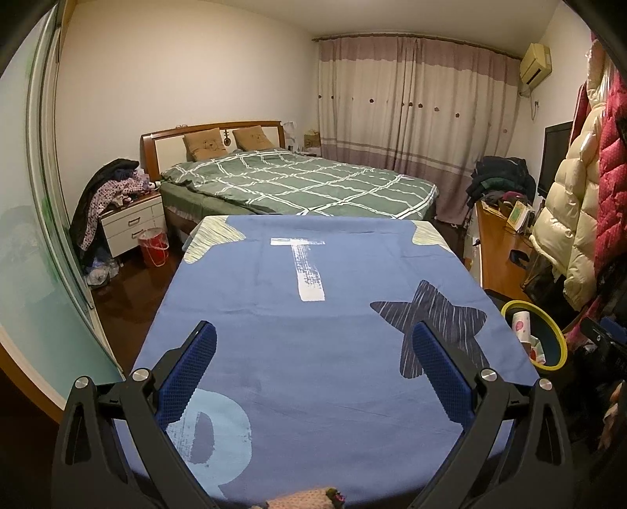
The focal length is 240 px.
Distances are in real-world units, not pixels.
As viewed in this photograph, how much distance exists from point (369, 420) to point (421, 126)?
3.218m

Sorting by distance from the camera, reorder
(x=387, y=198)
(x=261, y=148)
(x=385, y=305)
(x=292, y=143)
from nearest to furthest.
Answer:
(x=385, y=305)
(x=387, y=198)
(x=261, y=148)
(x=292, y=143)

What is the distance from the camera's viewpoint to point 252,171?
77.69 inches

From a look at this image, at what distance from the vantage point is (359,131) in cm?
298.2

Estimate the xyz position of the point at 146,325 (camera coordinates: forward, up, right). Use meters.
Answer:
(1.190, -0.413, -1.012)

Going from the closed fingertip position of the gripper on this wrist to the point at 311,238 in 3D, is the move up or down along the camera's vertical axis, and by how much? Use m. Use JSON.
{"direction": "up", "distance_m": 0.079}

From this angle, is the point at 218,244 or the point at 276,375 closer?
the point at 276,375

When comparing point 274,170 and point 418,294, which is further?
point 274,170

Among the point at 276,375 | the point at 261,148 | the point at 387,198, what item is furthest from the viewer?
the point at 261,148

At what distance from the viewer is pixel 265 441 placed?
0.609 ft

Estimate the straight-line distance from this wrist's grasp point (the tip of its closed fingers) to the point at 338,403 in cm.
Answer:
16.0

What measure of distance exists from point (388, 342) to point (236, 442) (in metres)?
0.230

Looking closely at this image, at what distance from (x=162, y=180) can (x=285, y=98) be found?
2.050 meters

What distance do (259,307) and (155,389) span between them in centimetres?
29.5

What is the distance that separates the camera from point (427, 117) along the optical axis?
238.7 centimetres

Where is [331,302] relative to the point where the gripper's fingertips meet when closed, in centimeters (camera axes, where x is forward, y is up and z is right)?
(23.9, -3.3, 3.2)

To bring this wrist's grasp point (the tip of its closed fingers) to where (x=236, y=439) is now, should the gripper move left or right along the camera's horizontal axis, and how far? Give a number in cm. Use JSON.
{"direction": "left", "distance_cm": 7.4}

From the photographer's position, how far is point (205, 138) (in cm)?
203.9

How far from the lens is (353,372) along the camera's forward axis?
26.3 centimetres

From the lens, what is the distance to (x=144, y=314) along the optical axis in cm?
126.0

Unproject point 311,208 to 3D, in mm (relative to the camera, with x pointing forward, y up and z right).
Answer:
(1201, 249, 3)

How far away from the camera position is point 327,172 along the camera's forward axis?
207.4cm

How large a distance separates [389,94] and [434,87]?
61.7 centimetres

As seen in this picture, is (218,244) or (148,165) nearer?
(218,244)

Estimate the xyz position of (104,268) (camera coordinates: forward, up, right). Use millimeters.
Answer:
(1402, -77, -1653)

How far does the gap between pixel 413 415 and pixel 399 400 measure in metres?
0.026

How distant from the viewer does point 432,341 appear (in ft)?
0.288
